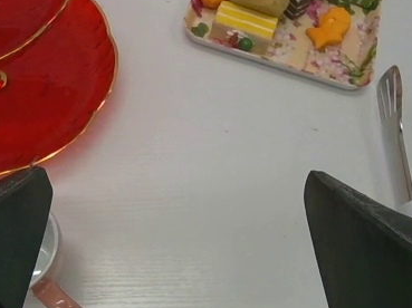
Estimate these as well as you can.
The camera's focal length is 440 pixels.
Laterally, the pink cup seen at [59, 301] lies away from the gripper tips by 0.078 metres to the left.
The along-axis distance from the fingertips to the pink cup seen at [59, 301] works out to 0.006 metres.
